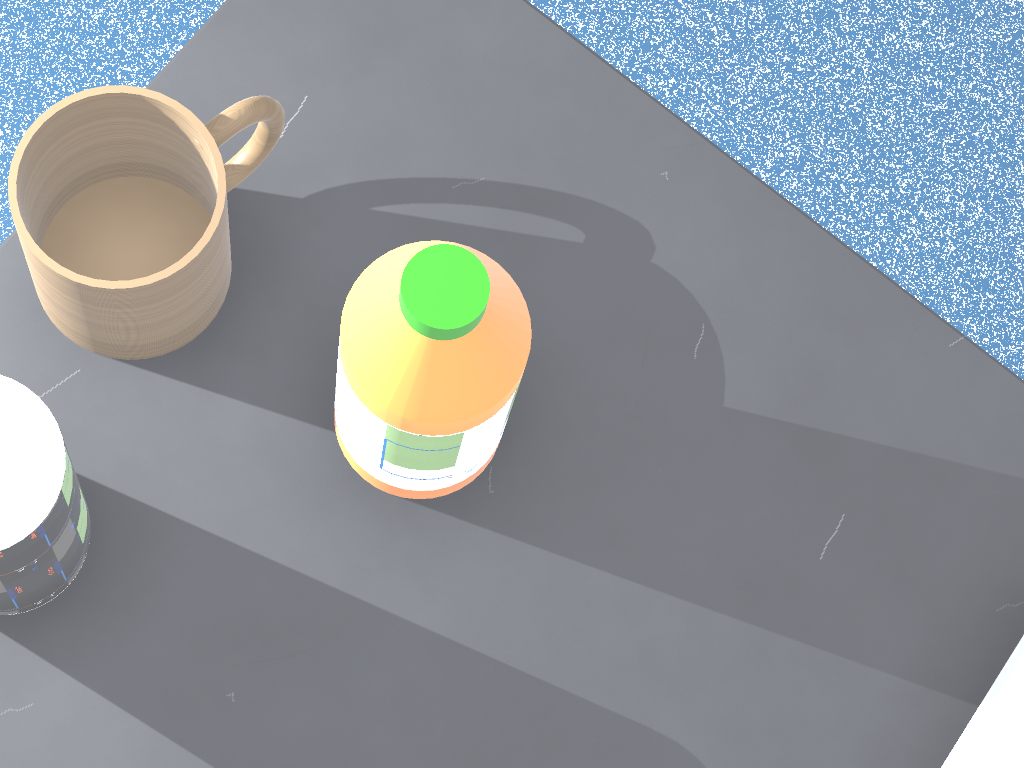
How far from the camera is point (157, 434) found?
38.36 inches

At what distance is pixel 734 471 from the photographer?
0.991 meters

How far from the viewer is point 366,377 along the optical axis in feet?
2.818

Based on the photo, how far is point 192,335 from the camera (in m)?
0.980

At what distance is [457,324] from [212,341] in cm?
19.8

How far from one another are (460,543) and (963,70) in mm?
924

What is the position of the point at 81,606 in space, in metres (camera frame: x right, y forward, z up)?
(-0.167, 0.953, -0.086)

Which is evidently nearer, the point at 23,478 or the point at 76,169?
the point at 23,478

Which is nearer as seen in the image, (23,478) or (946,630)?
(23,478)

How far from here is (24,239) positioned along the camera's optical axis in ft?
2.931

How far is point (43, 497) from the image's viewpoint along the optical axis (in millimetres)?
841

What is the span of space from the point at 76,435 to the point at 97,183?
0.343ft

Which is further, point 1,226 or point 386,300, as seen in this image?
point 1,226

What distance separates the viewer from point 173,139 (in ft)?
3.101

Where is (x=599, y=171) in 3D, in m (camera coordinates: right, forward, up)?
(0.036, 1.020, 0.088)

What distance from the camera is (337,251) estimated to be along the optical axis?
1.001 m

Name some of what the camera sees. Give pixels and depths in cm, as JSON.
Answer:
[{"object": "mug", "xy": [132, 214], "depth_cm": 99.3}]

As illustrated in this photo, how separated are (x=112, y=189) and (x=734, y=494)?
280mm
